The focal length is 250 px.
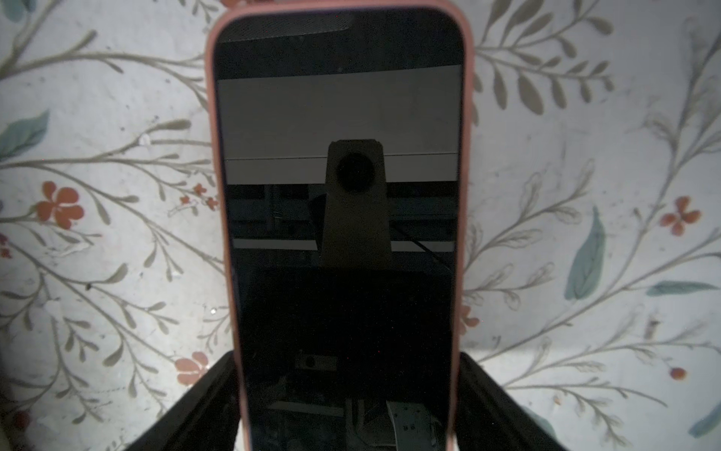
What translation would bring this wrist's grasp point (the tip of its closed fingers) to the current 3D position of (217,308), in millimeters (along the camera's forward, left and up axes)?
(2, 52, 19)

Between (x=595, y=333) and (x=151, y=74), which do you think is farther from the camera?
(x=595, y=333)

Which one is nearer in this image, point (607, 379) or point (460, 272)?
point (460, 272)

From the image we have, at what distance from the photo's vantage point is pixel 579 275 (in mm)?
98

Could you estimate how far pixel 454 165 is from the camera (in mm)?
82

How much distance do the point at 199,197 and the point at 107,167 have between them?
0.031 m

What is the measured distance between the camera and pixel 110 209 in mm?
89

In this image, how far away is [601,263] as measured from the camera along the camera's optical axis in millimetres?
97

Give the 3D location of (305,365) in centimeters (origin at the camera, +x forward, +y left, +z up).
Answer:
(9.1, 1.6, -4.9)

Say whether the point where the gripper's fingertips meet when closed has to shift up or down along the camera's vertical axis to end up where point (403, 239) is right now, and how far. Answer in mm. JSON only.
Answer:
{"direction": "up", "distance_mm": 45}

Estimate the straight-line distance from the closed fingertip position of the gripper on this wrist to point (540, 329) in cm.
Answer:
7.8

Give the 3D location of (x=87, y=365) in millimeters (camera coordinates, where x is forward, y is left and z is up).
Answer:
(103, 107, -55)

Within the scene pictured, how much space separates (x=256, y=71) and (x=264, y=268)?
58 millimetres

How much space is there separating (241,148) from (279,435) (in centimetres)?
9.9

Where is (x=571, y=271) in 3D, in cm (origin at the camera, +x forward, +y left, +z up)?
(9.7, -8.6, -1.8)

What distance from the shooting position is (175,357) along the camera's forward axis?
0.102m

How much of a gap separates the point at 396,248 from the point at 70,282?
12.1cm

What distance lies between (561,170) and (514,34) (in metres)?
0.045

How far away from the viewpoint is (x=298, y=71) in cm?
7.5

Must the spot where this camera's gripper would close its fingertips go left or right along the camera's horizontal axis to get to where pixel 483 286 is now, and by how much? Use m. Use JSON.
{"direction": "right", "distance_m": 0.051}

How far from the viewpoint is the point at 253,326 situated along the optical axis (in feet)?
0.292

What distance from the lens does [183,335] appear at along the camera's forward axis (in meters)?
0.100

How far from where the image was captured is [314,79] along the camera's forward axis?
0.249ft

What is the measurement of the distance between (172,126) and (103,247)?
50mm
